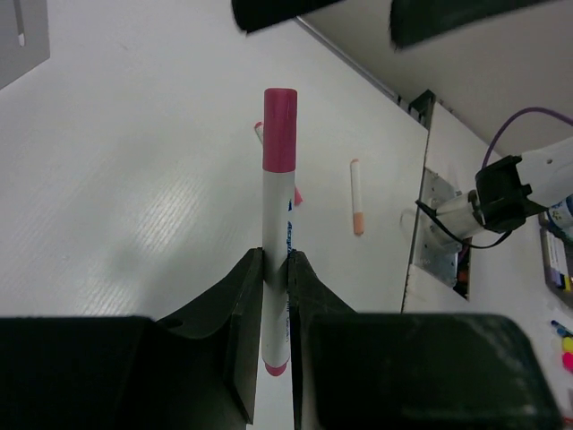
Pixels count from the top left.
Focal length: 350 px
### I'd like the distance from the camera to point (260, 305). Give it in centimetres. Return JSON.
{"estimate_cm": 13.7}

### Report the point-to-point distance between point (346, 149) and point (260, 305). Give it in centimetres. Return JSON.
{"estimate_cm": 45.0}

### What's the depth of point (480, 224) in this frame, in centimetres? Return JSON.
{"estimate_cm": 51.2}

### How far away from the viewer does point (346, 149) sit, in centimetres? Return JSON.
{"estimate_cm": 55.4}

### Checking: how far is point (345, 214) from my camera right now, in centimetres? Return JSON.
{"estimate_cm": 50.0}

